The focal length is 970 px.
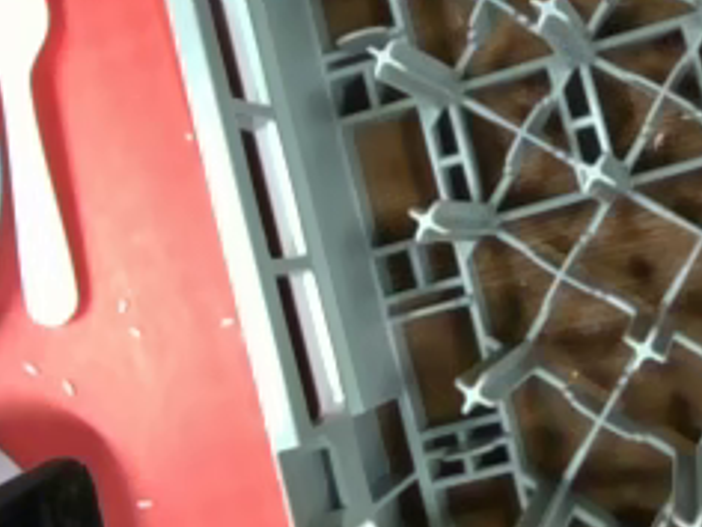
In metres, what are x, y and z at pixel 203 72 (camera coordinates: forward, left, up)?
(0.305, 0.043, 0.058)

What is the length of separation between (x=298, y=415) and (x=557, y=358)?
0.11 meters

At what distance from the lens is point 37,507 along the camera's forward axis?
0.09m

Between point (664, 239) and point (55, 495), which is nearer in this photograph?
point (55, 495)

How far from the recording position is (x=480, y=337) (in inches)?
14.40

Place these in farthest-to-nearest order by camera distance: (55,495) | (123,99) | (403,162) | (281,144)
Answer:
(123,99) > (403,162) > (281,144) > (55,495)

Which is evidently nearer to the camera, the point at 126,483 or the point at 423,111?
the point at 423,111

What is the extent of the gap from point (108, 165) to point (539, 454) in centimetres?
21.2

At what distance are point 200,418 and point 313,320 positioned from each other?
101 mm

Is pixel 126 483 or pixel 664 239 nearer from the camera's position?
pixel 664 239

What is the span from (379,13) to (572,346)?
0.496 feet

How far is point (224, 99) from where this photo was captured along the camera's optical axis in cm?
31.0

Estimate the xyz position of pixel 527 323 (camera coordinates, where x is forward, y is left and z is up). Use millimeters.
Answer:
(366, -68, -23)

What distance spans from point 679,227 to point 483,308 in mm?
80

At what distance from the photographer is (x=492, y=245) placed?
0.37 meters

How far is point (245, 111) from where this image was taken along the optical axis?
0.33 metres

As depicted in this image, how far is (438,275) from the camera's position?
1.237 ft

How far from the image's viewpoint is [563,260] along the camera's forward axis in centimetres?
35.8

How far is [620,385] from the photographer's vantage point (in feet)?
1.14

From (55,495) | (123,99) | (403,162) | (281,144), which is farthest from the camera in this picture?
(123,99)

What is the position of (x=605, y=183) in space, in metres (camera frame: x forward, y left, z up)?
(0.290, -0.078, 0.024)

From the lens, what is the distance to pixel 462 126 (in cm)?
36.4

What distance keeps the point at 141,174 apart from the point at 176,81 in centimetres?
4.1
